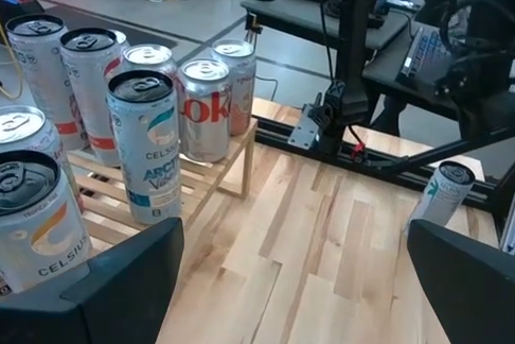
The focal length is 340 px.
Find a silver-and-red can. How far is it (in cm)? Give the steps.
Location: (205, 91)
Endpoints: (205, 59), (205, 161)
Span in the image = 161 - 59 = 102 px
True span ≈ 12.6 cm
Distance from the camera = focal length × true span / span in the image = 340 × 12.6 / 102 = 42.0 cm
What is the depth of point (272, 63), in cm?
301.5
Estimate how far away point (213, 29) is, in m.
3.309
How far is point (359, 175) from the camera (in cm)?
73.6
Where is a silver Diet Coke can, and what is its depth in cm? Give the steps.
Location: (233, 52)
Endpoints: (230, 40), (249, 120)
Span in the image = √((249 - 230)² + (120 - 40)²) = 82 px
True span ≈ 11.4 cm
Distance from the camera = focal length × true span / span in the image = 340 × 11.4 / 82 = 47.3 cm
